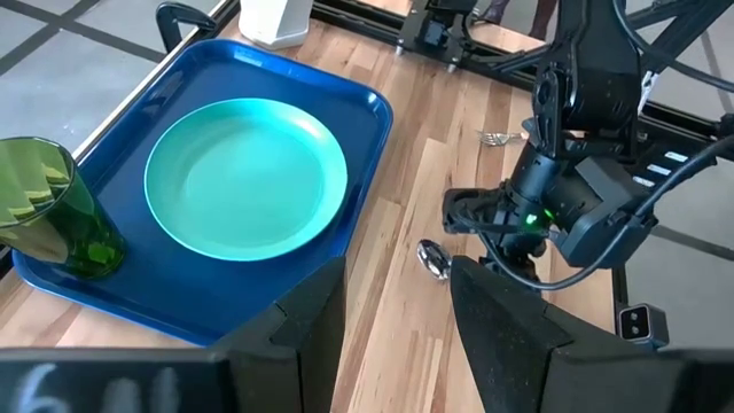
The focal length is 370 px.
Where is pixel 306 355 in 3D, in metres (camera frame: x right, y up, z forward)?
(-0.010, -0.024, 0.061)

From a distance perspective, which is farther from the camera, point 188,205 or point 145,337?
point 188,205

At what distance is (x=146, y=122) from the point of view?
0.541 meters

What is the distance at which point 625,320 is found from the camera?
486 millimetres

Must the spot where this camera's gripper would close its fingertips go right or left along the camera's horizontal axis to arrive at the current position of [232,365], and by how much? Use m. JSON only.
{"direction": "left", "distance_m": 0.023}

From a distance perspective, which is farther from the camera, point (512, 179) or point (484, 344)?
point (512, 179)

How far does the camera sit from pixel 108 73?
1720 millimetres

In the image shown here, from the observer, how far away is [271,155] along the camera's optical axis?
1.771ft

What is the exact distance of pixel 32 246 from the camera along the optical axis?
12.75 inches

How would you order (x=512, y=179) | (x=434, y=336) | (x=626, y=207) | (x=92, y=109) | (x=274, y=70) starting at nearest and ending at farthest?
(x=626, y=207), (x=512, y=179), (x=434, y=336), (x=274, y=70), (x=92, y=109)

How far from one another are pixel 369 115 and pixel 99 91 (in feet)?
5.389

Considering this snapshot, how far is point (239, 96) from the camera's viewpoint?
1.959 feet

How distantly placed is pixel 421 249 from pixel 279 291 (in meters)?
0.193

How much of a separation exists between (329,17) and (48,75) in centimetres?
166.8

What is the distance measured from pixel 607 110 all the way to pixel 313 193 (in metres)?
0.353

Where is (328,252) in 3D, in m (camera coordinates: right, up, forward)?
(-0.053, -0.056, 0.484)

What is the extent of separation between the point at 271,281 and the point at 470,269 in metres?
0.396

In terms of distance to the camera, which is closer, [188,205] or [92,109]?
[188,205]

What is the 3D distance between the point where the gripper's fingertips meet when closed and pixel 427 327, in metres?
0.379

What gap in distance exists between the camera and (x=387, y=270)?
19.31 inches

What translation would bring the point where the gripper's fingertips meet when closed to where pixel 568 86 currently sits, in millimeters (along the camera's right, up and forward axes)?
(152, 119, 190)

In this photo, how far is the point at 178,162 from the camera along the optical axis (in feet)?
1.626

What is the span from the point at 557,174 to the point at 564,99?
0.213 ft

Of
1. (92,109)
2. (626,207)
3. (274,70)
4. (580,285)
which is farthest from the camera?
(92,109)

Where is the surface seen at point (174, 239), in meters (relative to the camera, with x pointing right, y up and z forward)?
(-0.225, -0.034, 0.427)

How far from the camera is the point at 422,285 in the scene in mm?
488

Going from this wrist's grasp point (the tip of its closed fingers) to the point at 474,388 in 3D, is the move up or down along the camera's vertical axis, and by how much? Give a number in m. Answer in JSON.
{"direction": "down", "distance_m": 0.191}
